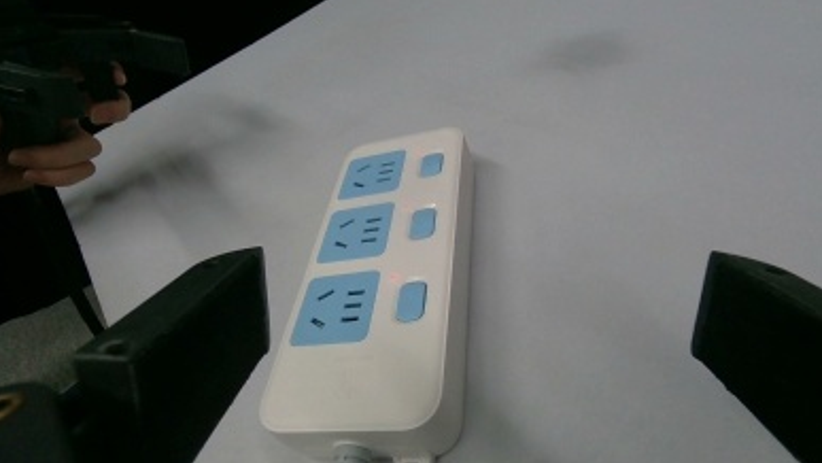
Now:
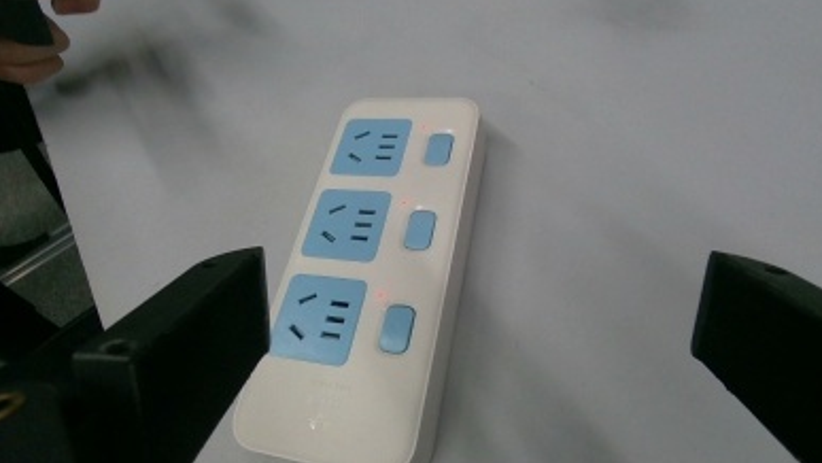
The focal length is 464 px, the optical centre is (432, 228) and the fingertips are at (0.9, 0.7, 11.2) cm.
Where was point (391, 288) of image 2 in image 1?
[402, 271]
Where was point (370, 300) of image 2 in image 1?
[384, 284]
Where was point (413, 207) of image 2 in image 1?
[414, 208]
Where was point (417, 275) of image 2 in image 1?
[424, 256]
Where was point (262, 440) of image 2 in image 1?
[288, 419]
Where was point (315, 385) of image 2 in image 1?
[338, 361]
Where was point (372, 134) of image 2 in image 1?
[372, 166]
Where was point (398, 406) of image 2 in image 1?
[420, 362]
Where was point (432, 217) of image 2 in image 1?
[432, 212]
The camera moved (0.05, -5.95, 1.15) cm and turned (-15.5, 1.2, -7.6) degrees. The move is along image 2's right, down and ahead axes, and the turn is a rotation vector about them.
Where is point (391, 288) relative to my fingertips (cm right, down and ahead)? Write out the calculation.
Match in image 1: (402, 271)
Lens distortion: small
With the camera's turn undone = (402, 271) rotated by (15.5, -1.2, 7.6) degrees = (395, 140)
Parallax in y = 140 - 288 = -148 px
Pixels from centre = 140 - 228 = -88 px
Depth = (focal length * move down - pixels from centre * move ahead) / parallax = (464 * (-5.95) - (-88) * 1.15) / (-148) = (-2760.8 - (-101.2)) / (-148) = -2659.6 / (-148) = 18.0 cm
Right of the camera = (x - centre x) * depth / focal length = (391 - 432) * 18.0 / 464 = -1.6 cm
Down from the camera = (y - centre y) * depth / focal length = (288 - 228) * 18.0 / 464 = 2.3 cm
From the fingertips = (right, down, depth) - fingertips = (-1.6, 2.3, 18.0) - (0.9, 0.7, 11.2) = (-2.5, 1.6, 6.8) cm
Would closing now pinch that exact spot? no
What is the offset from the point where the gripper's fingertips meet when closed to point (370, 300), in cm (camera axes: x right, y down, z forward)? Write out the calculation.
Match in image 1: (384, 284)
Lens distortion: small
With the camera's turn undone = (384, 284) rotated by (15.5, -1.2, 7.6) degrees = (375, 150)
Parallax in y = 150 - 300 = -150 px
Pixels from centre = 150 - 228 = -78 px
Depth = (focal length * move down - pixels from centre * move ahead) / parallax = (464 * (-5.95) - (-78) * 1.15) / (-150) = (-2760.8 - (-89.7)) / (-150) = -2671.1 / (-150) = 17.8 cm
Right of the camera = (x - centre x) * depth / focal length = (370 - 432) * 17.8 / 464 = -2.4 cm
Down from the camera = (y - centre y) * depth / focal length = (300 - 228) * 17.8 / 464 = 2.8 cm
From the fingertips = (right, down, depth) - fingertips = (-2.4, 2.8, 17.8) - (0.9, 0.7, 11.2) = (-3.3, 2.1, 6.6) cm
Would closing now pinch that exact spot? no
